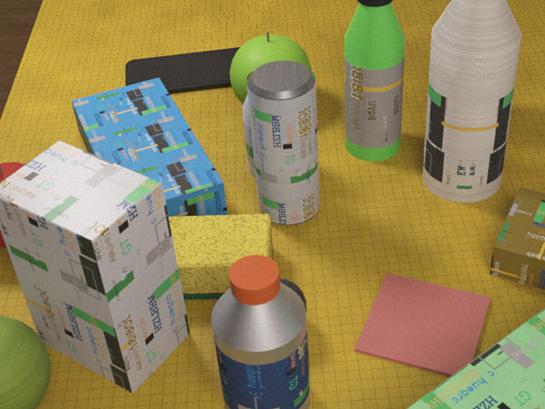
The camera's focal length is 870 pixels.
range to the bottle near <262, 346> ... 52 centimeters
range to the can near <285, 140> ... 67 centimeters
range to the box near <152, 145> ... 77 centimeters
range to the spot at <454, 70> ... 66 centimeters
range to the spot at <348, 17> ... 100 centimeters
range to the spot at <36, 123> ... 88 centimeters
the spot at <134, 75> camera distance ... 92 centimeters
